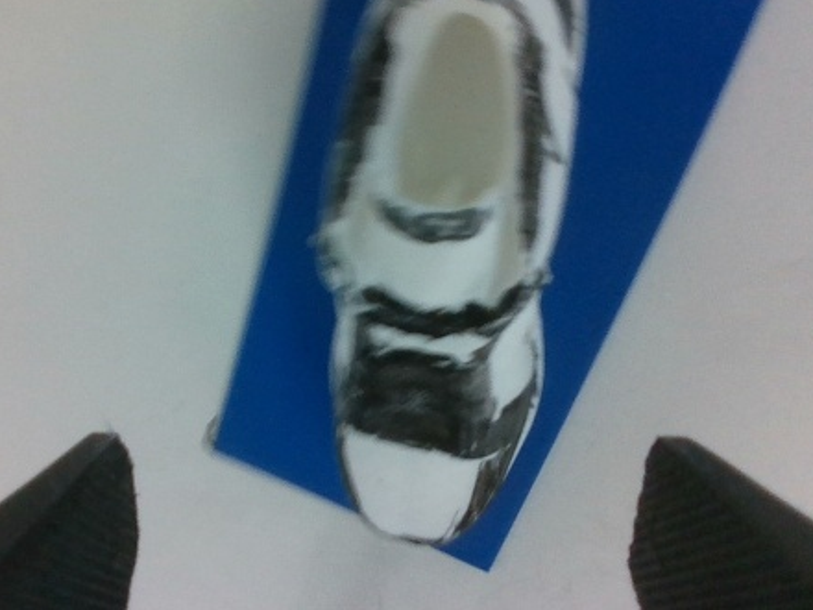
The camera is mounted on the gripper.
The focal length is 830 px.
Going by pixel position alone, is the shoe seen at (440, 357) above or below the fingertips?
above

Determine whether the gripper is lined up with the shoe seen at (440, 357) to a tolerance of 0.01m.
nope

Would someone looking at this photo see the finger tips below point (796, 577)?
nope

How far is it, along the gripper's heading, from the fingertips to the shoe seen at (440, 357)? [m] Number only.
0.07

